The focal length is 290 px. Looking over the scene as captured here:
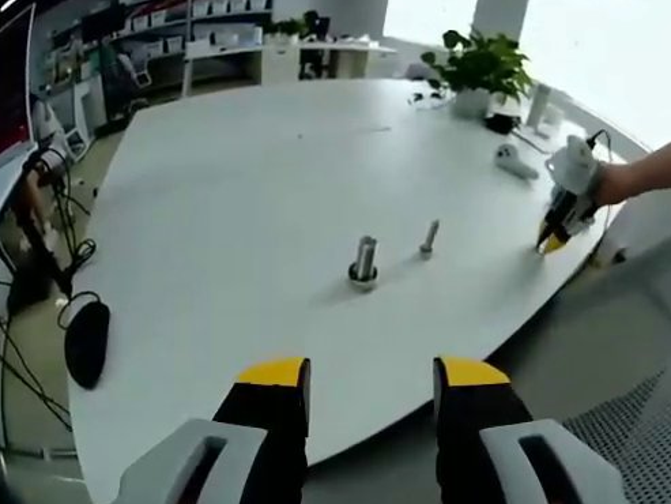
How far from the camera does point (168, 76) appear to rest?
13.640 feet

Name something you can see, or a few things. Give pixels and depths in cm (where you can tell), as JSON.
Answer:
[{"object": "black computer mouse", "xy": [85, 338]}, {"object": "potted plant", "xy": [478, 70], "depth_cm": 80.5}, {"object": "thick stud", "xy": [362, 262], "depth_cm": 33.0}, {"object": "thin stud", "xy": [429, 239], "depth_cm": 37.9}]

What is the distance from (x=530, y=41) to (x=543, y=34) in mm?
211

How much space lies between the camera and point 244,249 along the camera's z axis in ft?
1.284

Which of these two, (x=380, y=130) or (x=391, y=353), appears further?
(x=380, y=130)

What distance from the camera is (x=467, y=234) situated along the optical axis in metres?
0.437

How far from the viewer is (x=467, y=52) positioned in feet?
2.627

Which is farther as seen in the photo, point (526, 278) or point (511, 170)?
point (511, 170)

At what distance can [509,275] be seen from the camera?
37.5cm

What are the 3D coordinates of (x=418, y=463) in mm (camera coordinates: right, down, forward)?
(71, 203, 212)

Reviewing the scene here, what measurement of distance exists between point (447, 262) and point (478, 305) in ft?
0.267

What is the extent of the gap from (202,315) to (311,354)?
13.8cm

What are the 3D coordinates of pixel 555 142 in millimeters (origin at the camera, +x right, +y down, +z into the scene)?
(960, -472, 930)

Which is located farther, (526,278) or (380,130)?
(380,130)

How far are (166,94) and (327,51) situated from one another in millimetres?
2869

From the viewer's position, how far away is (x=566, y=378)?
0.833ft

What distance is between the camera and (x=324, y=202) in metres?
0.478

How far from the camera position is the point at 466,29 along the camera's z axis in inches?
109.76
